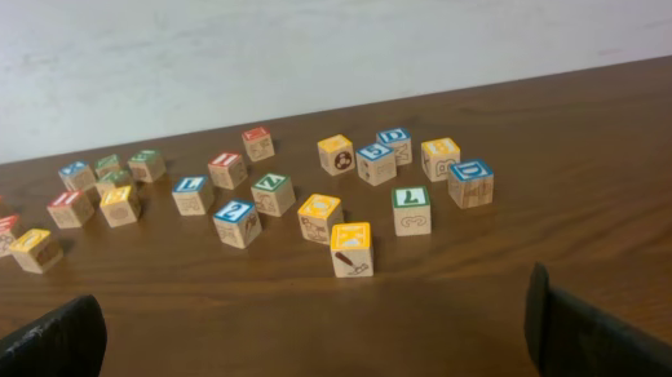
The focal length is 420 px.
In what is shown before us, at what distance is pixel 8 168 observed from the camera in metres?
0.621

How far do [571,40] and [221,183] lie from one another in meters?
0.500

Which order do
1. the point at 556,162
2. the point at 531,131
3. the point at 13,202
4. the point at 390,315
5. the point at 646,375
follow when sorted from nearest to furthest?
the point at 646,375 < the point at 390,315 < the point at 556,162 < the point at 531,131 < the point at 13,202

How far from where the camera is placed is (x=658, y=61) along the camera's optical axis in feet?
1.919

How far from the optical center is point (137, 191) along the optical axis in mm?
500

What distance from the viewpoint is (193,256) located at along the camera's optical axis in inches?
15.12

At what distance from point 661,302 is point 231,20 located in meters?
0.523

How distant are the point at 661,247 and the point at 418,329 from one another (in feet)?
0.627

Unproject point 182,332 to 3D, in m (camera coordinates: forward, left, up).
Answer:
(0.312, 0.116, -0.109)

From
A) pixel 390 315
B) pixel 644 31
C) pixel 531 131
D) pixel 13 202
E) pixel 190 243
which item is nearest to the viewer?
pixel 390 315

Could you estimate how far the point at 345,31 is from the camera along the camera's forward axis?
0.557 meters

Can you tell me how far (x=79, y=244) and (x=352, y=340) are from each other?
0.316 meters

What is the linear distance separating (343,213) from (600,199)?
220 mm

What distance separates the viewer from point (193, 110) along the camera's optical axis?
60.6 cm

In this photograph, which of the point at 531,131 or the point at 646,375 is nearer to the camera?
the point at 646,375

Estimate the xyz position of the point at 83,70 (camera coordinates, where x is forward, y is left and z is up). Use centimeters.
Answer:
(56.5, 35.9, 16.8)

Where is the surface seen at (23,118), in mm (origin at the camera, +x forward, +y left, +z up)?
(598, 474, 107)

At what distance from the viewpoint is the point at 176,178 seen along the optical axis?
1.673ft

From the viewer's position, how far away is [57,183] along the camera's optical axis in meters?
0.551

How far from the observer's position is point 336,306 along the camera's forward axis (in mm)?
314

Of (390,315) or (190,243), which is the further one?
(190,243)

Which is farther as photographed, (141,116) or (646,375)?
(141,116)

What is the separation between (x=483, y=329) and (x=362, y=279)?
9.3 centimetres
